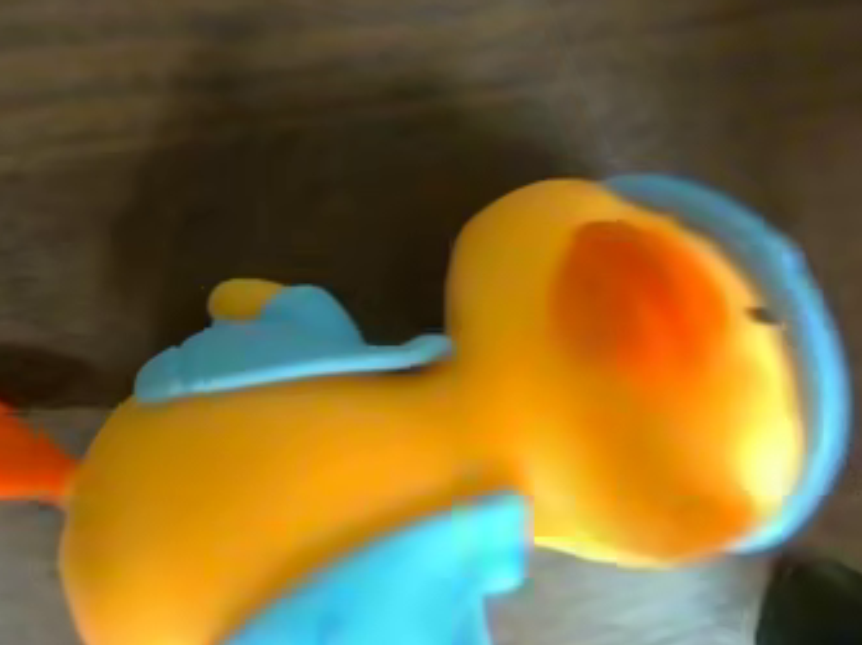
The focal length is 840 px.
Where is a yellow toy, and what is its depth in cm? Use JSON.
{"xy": [326, 478], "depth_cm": 9.1}
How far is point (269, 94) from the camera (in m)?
0.128
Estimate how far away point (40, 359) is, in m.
0.129
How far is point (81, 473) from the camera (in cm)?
9.7
